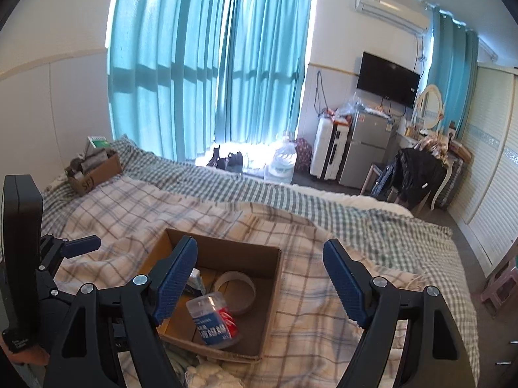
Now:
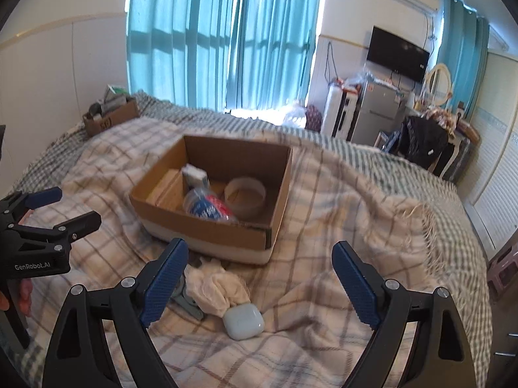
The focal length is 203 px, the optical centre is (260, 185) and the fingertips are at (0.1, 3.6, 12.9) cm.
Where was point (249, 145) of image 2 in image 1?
[239, 244]
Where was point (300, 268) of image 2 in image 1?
[290, 365]
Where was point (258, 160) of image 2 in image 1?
[247, 259]
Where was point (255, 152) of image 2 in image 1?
[243, 253]
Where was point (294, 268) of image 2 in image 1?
[284, 366]
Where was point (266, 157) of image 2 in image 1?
[256, 257]
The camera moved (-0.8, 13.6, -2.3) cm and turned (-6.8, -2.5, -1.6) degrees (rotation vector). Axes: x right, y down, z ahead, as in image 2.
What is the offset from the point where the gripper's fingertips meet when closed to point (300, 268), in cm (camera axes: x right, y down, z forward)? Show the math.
In image 1: (290, 365)
Lens distortion: too large to triangulate
Depth by eye ~ 27.8 cm
Right of the camera ~ 5.8 cm
Down from the camera ~ 12.2 cm
From the fingertips = (right, down, depth) - fingertips = (5.8, 12.2, 27.8) - (0.1, 3.6, 12.9) = (5.7, 8.6, 14.9) cm
Would closing now pinch that exact spot? no
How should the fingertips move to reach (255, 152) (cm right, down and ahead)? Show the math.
In image 1: (243, 253)
Lens distortion: small
Corrected for the turn = (243, 253) rotated by (6.8, 2.5, 1.6) degrees = (251, 227)
Parallax in y = 227 - 152 = 75 px
Pixels from centre = 227 - 185 = 42 px
Depth = (focal length * move down - pixels from centre * move ahead) / parallax = (203 * 13.6 - 42 * (-2.3)) / 75 = (2760.8 - (-96.6)) / 75 = 2857.4 / 75 = 38.1 cm
Right of the camera ~ -1.1 cm
Down from the camera ~ -6.3 cm
From the fingertips = (right, down, depth) - fingertips = (-1.1, -6.3, 38.1) - (0.1, 3.6, 12.9) = (-1.2, -9.9, 25.2) cm
Would closing now pinch that exact spot? no
